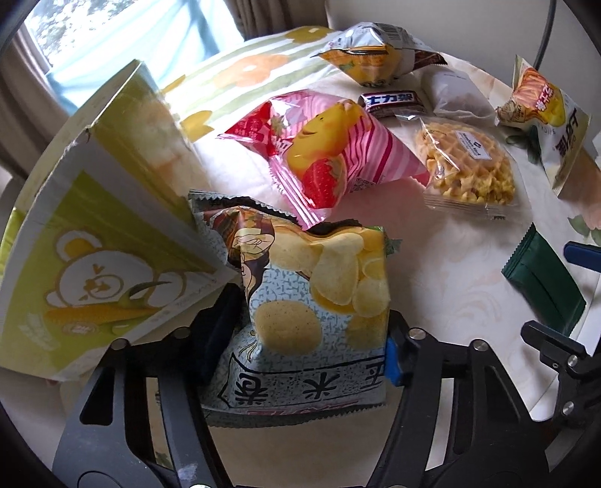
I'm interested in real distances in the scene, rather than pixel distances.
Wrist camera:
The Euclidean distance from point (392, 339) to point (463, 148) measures 148 mm.
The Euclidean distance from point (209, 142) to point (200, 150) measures 15 mm.
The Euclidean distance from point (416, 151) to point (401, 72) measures 108 mm.
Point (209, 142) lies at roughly 240 mm from the camera.
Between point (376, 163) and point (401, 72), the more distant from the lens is point (401, 72).
